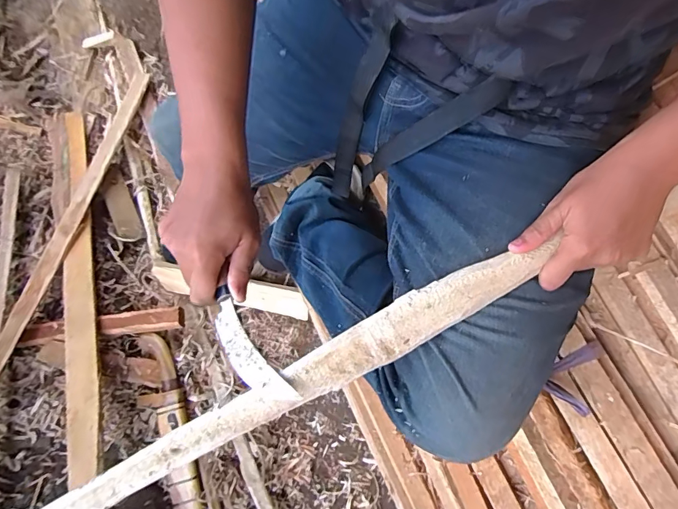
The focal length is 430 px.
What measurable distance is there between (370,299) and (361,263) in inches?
2.41

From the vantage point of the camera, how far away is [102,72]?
51.11 inches

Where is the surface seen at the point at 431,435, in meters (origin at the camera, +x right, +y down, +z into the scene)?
(0.078, 0.150, 0.342)

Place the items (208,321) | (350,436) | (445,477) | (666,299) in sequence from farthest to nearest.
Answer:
(208,321) → (350,436) → (445,477) → (666,299)

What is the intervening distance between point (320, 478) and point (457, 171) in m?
0.77

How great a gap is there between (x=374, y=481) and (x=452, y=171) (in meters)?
0.69

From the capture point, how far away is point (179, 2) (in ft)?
1.18

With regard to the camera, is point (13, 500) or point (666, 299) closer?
point (666, 299)

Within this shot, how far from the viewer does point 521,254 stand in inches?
13.83

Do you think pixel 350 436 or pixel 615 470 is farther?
pixel 350 436

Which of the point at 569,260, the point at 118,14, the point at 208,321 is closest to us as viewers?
the point at 569,260

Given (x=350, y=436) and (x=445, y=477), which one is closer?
(x=445, y=477)

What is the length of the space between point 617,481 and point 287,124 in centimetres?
52.9

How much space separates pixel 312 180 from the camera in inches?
24.27

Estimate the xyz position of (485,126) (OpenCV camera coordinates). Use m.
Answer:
(0.140, -0.121, 0.393)

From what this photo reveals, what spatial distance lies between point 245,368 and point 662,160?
36.8cm

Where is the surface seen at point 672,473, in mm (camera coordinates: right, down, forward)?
(344, 226, 391)

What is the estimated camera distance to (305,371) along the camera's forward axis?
0.35 m

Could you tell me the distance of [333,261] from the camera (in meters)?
0.54

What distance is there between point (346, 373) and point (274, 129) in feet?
1.04

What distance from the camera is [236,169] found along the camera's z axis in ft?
1.32

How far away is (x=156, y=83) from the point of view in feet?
4.14

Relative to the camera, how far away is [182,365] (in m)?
1.00
